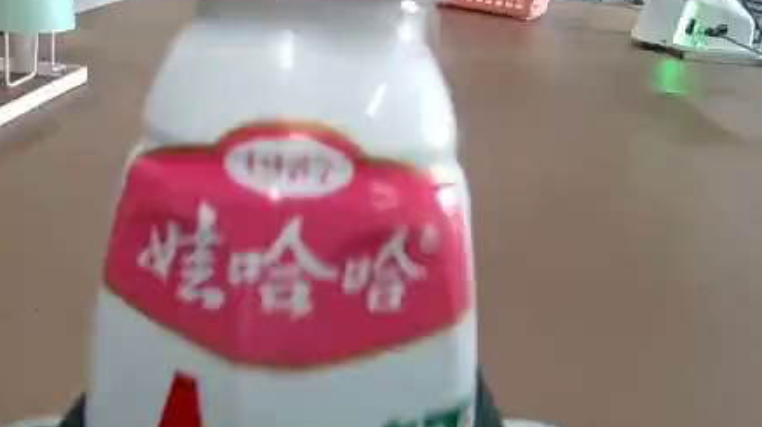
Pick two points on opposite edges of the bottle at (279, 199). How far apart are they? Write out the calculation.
True size ~ 4.4 cm
Endpoints: (117, 199), (469, 199)
Size in pixels = 469 - 117 = 352 px
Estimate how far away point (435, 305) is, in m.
0.082
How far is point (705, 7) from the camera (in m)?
1.165
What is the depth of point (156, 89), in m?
0.088
